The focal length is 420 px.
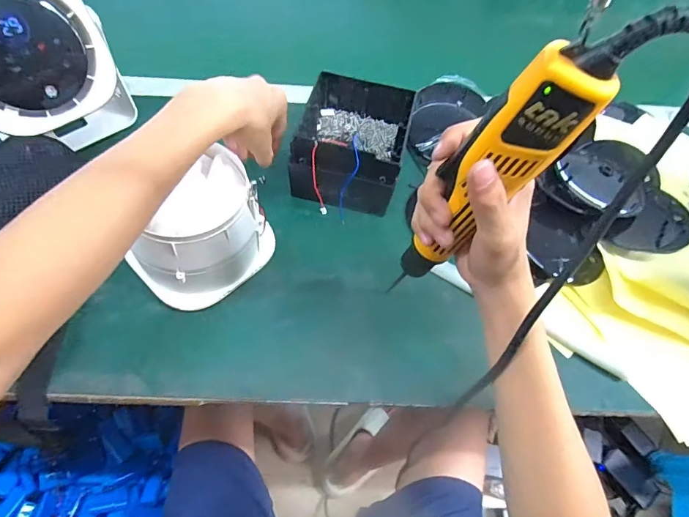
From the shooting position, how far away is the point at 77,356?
38.3cm

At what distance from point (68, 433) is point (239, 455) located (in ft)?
1.648

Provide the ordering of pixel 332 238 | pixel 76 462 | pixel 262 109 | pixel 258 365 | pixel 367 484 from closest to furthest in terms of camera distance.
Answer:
pixel 262 109, pixel 258 365, pixel 332 238, pixel 76 462, pixel 367 484

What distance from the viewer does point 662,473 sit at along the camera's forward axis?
1035 millimetres

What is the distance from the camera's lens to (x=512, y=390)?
1.016 ft

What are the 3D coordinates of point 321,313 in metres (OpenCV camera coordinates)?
(-0.024, 0.054, 0.416)

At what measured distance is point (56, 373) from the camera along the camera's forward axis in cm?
37.4

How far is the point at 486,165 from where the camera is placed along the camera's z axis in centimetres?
23.0

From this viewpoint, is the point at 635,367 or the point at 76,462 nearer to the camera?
the point at 635,367

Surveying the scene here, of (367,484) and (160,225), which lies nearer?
(160,225)

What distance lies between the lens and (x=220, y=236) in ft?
1.167

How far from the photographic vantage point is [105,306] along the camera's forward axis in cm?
40.3

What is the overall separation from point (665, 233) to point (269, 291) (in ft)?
1.429

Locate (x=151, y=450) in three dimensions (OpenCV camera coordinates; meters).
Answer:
(-0.394, 0.391, 0.835)

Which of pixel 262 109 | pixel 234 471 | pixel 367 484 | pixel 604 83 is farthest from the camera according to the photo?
pixel 367 484

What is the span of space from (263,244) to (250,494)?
13.47 inches

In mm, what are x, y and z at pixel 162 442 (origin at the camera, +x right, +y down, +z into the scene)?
(-374, 376, 840)

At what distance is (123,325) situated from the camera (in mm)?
397

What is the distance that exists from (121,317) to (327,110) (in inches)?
13.42

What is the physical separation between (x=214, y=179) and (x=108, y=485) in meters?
0.752

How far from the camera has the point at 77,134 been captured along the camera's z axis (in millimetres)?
517

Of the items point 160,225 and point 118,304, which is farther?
point 118,304

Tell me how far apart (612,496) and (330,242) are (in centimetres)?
109.4
